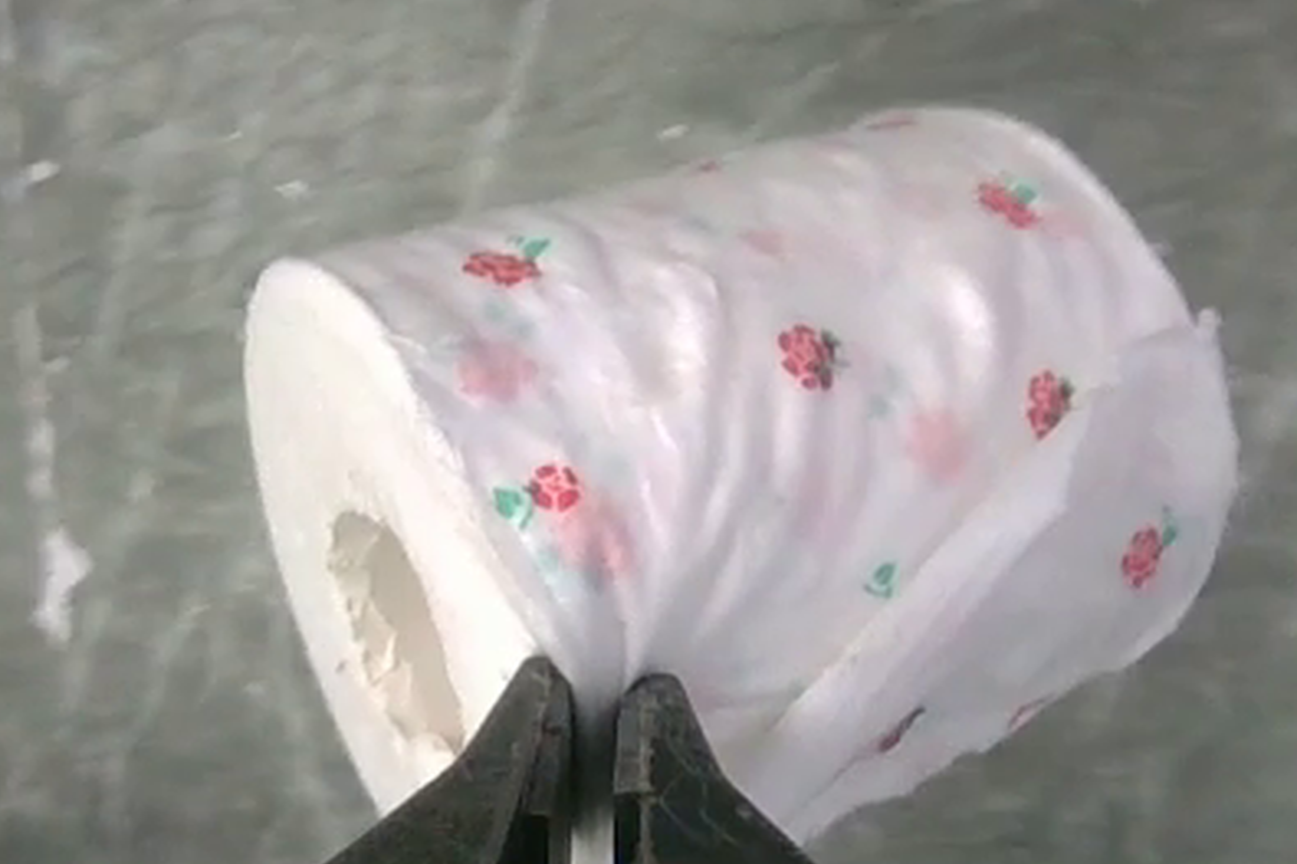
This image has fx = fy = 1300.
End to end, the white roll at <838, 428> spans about 147 millimetres.
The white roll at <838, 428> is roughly 92 millimetres across.
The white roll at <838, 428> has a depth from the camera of 160 millimetres.
